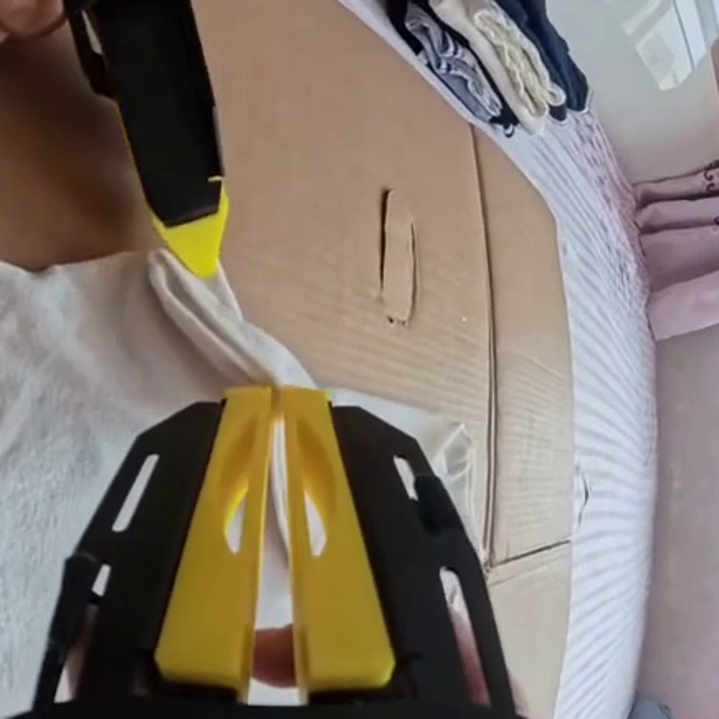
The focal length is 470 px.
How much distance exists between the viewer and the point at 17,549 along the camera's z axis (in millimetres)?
168

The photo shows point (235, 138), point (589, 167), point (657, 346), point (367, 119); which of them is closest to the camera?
point (235, 138)

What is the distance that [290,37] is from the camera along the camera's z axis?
39.7 centimetres

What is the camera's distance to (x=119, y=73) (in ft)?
0.529

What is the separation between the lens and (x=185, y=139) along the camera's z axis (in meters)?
0.191

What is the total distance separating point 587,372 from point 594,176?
2.552 feet

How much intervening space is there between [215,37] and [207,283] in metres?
0.235

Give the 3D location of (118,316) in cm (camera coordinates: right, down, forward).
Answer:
(-12.7, -2.5, 22.6)

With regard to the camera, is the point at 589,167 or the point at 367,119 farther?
the point at 589,167

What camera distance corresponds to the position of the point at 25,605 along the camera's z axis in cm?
16.5

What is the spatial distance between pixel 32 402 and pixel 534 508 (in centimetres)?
65.0

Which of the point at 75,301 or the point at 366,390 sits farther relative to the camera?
the point at 366,390

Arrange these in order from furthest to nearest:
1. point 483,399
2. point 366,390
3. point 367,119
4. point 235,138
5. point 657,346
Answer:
1. point 657,346
2. point 483,399
3. point 367,119
4. point 366,390
5. point 235,138

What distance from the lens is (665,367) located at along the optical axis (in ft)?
6.560

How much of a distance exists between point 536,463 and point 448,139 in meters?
0.469

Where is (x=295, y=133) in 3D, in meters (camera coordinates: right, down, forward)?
(-0.049, -0.196, 0.377)

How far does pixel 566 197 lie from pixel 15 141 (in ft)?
3.808

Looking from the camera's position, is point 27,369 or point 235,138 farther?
point 235,138

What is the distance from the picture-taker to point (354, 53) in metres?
0.479

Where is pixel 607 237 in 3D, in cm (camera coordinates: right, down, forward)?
(80.7, -39.7, 140.6)

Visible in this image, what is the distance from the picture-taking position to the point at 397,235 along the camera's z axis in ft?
1.529

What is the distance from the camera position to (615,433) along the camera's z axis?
3.982 feet

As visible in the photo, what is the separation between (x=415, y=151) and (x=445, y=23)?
251 mm
